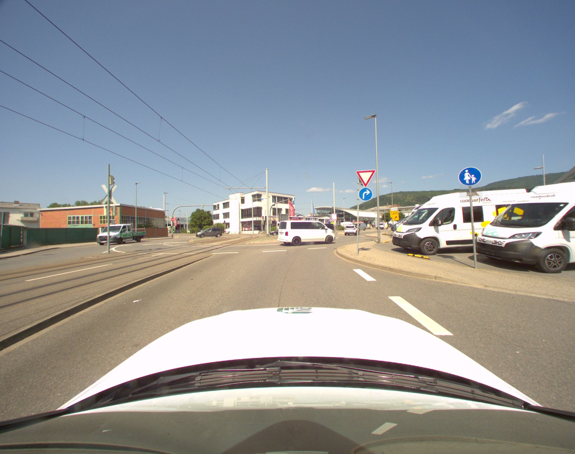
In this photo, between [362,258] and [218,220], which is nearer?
[362,258]

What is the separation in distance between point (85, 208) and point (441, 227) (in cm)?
4748

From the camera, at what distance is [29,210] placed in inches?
2340

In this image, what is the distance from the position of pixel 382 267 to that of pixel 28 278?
11.2m

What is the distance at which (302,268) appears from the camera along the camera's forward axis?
780cm

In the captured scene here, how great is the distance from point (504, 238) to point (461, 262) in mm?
1419

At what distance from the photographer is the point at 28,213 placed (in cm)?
5944

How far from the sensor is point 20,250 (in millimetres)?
18488

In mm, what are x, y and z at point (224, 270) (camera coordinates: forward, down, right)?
(7576, 1568, -2366)

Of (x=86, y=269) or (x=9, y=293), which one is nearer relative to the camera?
(x=9, y=293)

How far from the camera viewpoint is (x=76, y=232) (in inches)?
1045

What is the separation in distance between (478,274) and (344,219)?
2223 inches

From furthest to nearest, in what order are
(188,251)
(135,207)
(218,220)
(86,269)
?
(218,220)
(135,207)
(188,251)
(86,269)

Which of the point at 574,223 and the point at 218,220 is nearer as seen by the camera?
the point at 574,223

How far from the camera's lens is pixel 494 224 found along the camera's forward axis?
7.69 meters

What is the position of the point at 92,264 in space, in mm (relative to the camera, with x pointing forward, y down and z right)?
(9514, 1677, -8798)

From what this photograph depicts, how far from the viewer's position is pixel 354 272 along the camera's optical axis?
701cm

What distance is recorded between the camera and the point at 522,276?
19.1ft

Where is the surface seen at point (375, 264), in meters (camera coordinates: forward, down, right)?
(7.69, 1.37, 2.98)

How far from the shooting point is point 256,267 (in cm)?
814

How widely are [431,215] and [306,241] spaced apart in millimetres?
9260

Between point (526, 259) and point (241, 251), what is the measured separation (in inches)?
496

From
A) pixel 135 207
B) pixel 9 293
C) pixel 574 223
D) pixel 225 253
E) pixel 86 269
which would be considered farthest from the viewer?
pixel 135 207
